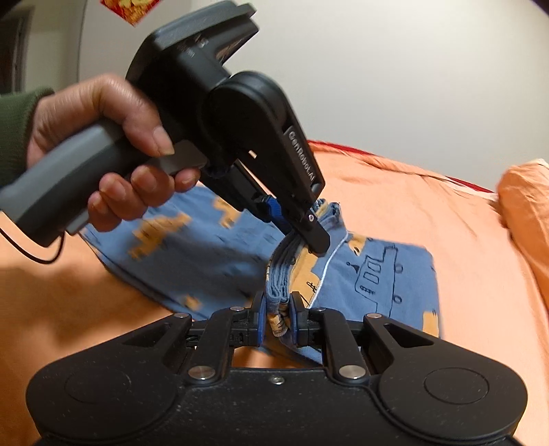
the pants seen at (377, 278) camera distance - 24.1 cm.
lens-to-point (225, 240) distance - 27.1 cm.
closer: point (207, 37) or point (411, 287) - Point (207, 37).
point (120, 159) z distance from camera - 11.2 cm.
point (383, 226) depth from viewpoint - 33.9 cm.
